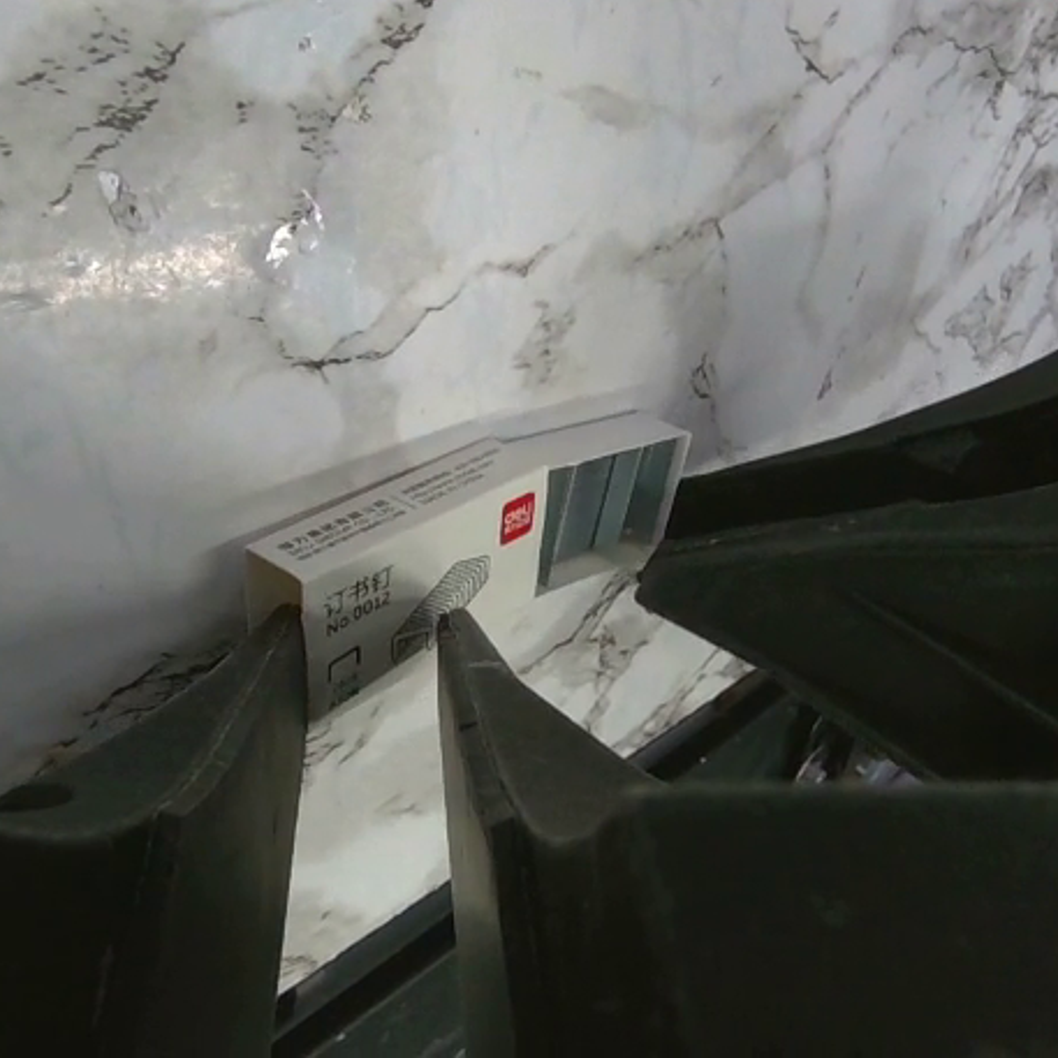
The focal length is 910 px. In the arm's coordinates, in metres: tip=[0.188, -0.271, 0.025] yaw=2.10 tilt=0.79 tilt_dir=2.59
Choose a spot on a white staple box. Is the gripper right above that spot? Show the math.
White staple box: pixel (417, 547)
Where the gripper would land: (372, 627)
Error right in the image: about 0.007 m
Error up in the image: about 0.013 m
Image right, in the arm's axes = (cos(yaw), sin(yaw)) = (cos(2.10), sin(2.10)) = (-0.505, 0.863)
Image up, in the arm's axes = (-sin(yaw), cos(yaw)) = (-0.863, -0.505)
Move = error right * image right + error up * image up = 0.007 * (-0.505, 0.863) + 0.013 * (-0.863, -0.505) = (-0.015, -0.001) m
New position = tip + move = (0.188, -0.271) + (-0.015, -0.001) = (0.173, -0.272) m
Length of the move = sqrt((-0.015)^2 + (-0.001)^2) = 0.015 m
Lined up (within 0.02 m)? 0.015 < 0.02, so yes
